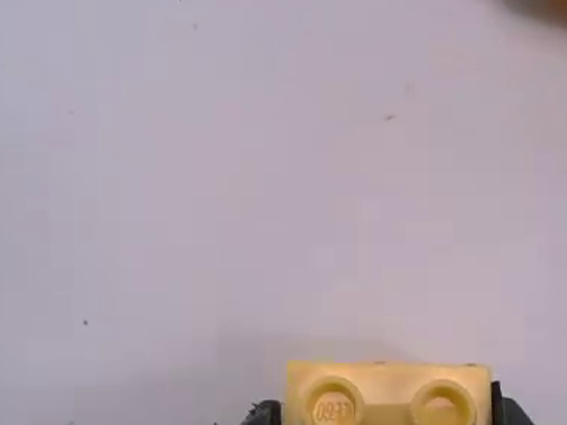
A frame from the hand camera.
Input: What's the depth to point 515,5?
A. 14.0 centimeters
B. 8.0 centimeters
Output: A
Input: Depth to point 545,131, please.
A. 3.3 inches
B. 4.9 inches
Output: B
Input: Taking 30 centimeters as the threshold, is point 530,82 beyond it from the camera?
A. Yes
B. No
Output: B
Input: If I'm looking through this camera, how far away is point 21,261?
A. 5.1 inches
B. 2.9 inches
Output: A
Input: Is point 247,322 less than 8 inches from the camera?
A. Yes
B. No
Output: A
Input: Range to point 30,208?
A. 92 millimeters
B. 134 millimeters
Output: B
